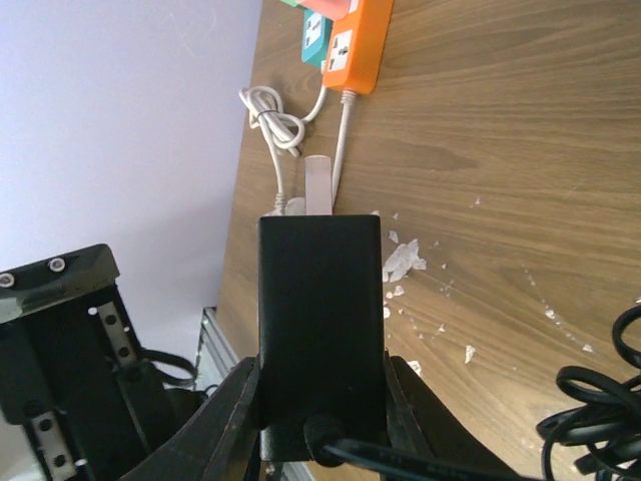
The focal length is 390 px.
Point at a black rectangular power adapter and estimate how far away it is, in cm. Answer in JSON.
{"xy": [318, 261], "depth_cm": 8.8}
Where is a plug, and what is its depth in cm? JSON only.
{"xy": [355, 54], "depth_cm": 34.4}
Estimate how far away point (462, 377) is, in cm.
25.4
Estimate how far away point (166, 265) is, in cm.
73.4
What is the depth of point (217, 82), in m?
0.70
